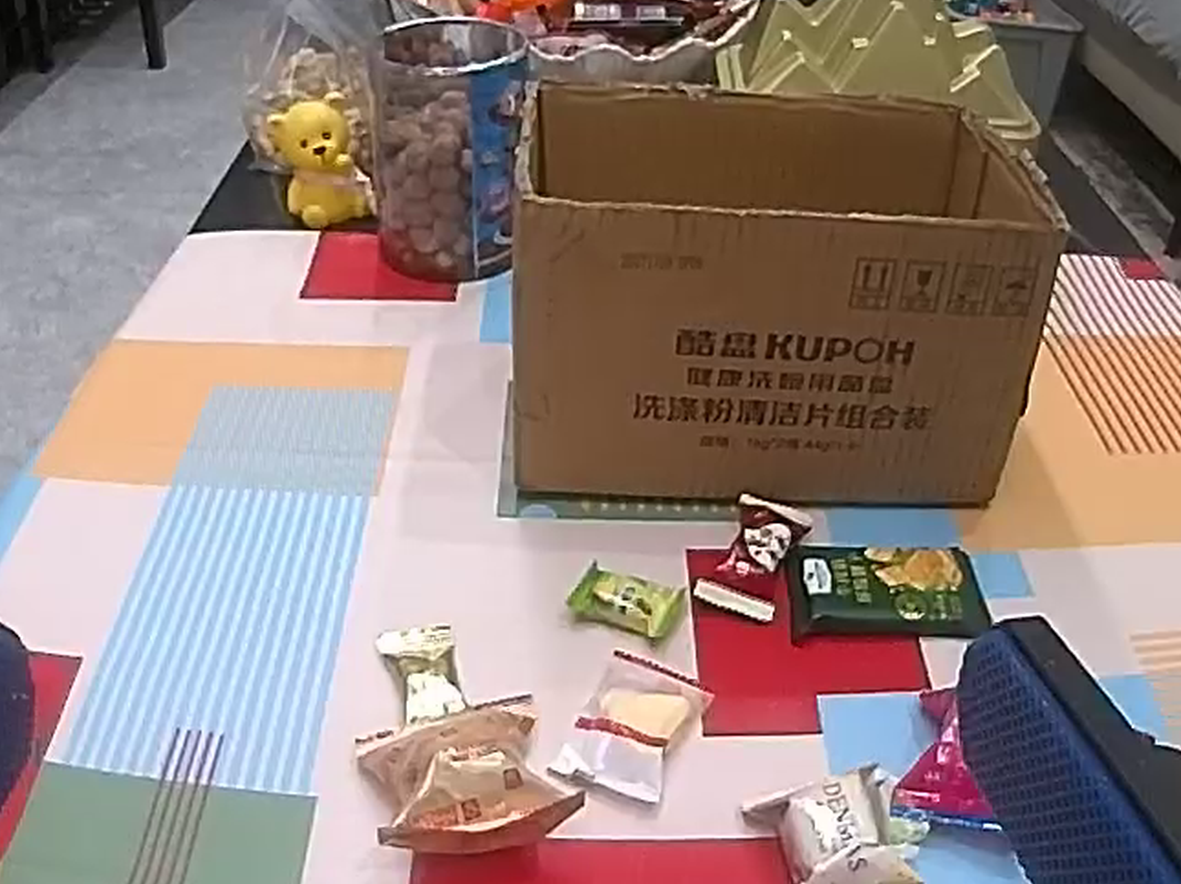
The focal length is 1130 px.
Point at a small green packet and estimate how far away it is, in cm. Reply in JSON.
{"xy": [625, 601], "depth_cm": 45.3}
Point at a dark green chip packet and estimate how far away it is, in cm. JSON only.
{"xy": [887, 592], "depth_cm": 45.4}
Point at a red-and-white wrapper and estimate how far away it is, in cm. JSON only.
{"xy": [753, 555], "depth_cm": 46.7}
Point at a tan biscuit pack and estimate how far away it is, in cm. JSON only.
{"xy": [469, 784], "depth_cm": 34.8}
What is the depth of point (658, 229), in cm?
44.7
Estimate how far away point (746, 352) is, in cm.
47.1
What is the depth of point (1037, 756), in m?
0.090
